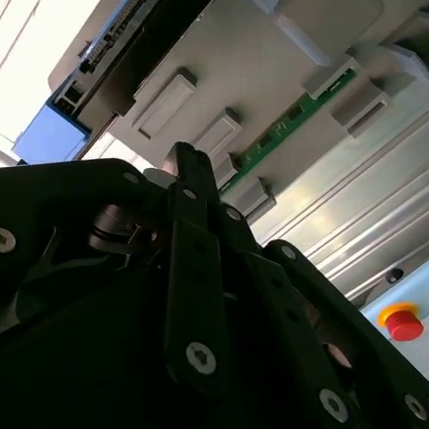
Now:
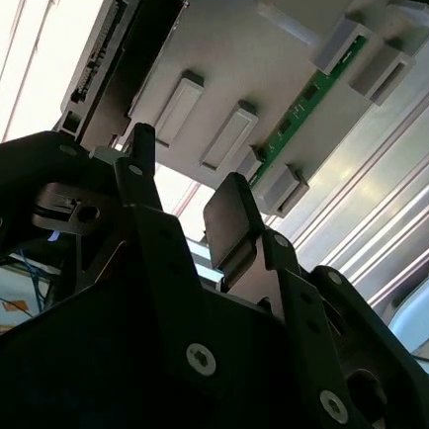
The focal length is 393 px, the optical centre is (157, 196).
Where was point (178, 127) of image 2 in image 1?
[164, 121]
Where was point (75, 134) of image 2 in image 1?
[75, 105]
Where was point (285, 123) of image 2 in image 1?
[266, 137]
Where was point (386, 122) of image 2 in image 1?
[357, 154]
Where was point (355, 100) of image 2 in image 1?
[333, 128]
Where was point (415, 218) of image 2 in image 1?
[364, 249]
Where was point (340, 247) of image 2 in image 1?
hidden
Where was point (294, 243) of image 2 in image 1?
hidden
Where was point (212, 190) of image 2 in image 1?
hidden
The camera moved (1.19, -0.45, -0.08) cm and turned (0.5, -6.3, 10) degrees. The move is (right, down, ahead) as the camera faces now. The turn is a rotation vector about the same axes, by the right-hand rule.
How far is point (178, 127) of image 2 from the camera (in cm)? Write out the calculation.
Same point in image 1: (164, 121)
Lens distortion: small
Corrected for the turn = (164, 121) rotated by (-0.5, 6.3, -10) degrees = (194, 120)
Shift in x = 194 - 178 = 16 px
Pixels from centre = 194 - 157 = 37 px
Depth = (focal length × move right - pixels from centre × move ahead) / shift = (393 × 1.19 - 37 × (-0.08)) / 16 = (467.67 - (-2.96)) / 16 = 470.63 / 16 = 29.4 cm
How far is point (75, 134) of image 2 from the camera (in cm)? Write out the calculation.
Same point in image 1: (75, 105)
Lens distortion: small
Corrected for the turn = (75, 105) rotated by (-0.5, 6.3, -10) degrees = (105, 122)
Shift in x = 105 - 75 = 30 px
Pixels from centre = 105 - 157 = -52 px
Depth = (focal length × move right - pixels from centre × move ahead) / shift = (393 × 1.19 - (-52) × (-0.08)) / 30 = (467.67 - 4.16) / 30 = 463.51 / 30 = 15.5 cm
